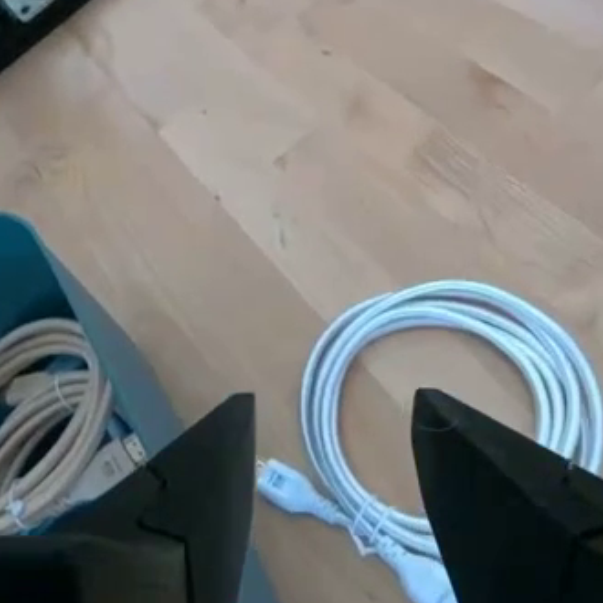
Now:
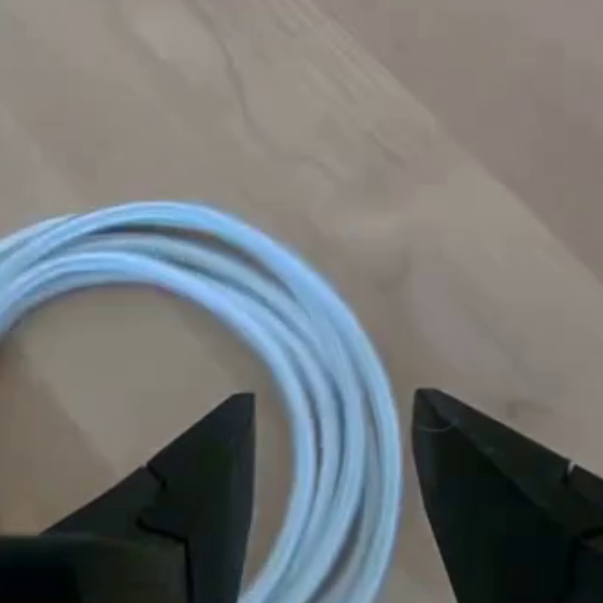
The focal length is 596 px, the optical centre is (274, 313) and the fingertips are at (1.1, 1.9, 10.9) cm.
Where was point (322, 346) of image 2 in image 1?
[550, 355]
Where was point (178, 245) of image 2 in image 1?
[462, 304]
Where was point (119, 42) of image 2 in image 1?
[417, 208]
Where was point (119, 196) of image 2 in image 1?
[423, 281]
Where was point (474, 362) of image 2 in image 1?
out of view
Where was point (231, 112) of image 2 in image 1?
[484, 240]
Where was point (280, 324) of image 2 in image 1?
[524, 344]
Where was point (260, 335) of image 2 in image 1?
[513, 350]
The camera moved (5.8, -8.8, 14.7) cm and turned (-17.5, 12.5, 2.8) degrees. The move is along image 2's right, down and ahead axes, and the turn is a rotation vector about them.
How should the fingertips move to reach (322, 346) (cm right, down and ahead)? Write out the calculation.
Same point in image 1: (550, 355)
Lens distortion: small
Without the rotation = (550, 355) rotated by (17.5, -12.5, -2.8) degrees = (406, 163)
Parallax in y = 163 − 346 = -183 px
Pixels from centre = 163 − 313 = -150 px
Depth = (focal length × move down − pixels from centre × move ahead) / parallax = (596 × (-8.8) − (-150) × 14.7) / (-183) = (-5244.8 − (-2205)) / (-183) = -3039.8 / (-183) = 16.6 cm
Right of the camera = (x − centre x) × depth / focal length = (322 − 274) × 16.6 / 596 = 1.3 cm
Down from the camera = (y − centre y) × depth / focal length = (346 − 313) × 16.6 / 596 = 0.9 cm
From the fingertips = (right, down, depth) − fingertips = (1.3, 0.9, 16.6) − (1.1, 1.9, 10.9) = (0.2, -1.0, 5.7) cm
Between the fingers? no
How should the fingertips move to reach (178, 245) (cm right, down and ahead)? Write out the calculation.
Same point in image 1: (462, 304)
Lens distortion: small
Without the rotation = (462, 304) rotated by (17.5, -12.5, -2.8) degrees = (326, 113)
Parallax in x = 326 − 178 = 148 px
Pixels from centre = 326 − 274 = 52 px
Depth = (focal length × move right − pixels from centre × move ahead) / parallax = (596 × 5.8 − 52 × 14.7) / 148 = (3456.8 − 764.4) / 148 = 2692.4 / 148 = 18.2 cm
Right of the camera = (x − centre x) × depth / focal length = (178 − 274) × 18.2 / 596 = -2.9 cm
Down from the camera = (y − centre y) × depth / focal length = (245 − 313) × 18.2 / 596 = -2.1 cm
From the fingertips = (right, down, depth) − fingertips = (-2.9, -2.1, 18.2) − (1.1, 1.9, 10.9) = (-4.0, -4.0, 7.3) cm
Between the fingers? no
